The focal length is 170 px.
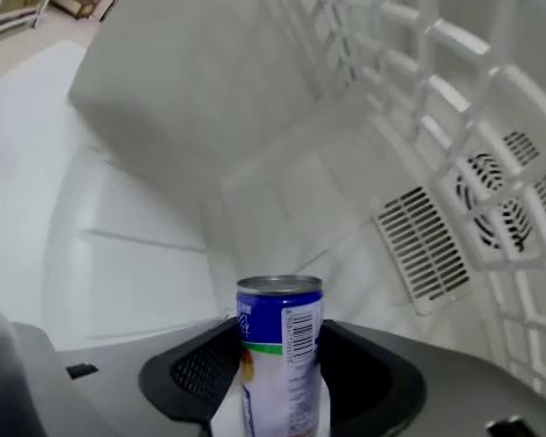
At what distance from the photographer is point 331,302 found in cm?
14.6

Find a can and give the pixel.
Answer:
[281,335]

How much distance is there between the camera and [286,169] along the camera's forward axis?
0.203 m

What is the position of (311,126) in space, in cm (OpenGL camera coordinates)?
(4.6, 11.3, -19.8)

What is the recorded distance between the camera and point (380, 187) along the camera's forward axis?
0.149 meters

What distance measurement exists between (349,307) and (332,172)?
134 mm

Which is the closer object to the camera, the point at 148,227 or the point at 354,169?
the point at 148,227

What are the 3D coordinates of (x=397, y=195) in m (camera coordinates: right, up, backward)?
(0.114, 0.022, -0.139)

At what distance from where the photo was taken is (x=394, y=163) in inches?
5.70

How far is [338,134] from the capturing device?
7.14 inches

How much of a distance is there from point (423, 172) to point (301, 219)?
4.92 inches

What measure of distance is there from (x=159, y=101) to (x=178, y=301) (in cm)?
17.5

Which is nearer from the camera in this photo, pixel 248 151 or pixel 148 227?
pixel 148 227

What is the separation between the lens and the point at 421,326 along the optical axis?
10.3 centimetres

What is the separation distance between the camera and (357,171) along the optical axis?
16.3cm

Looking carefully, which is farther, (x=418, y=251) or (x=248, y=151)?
(x=248, y=151)

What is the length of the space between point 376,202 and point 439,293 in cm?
9.8

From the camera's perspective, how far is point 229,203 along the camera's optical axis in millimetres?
216
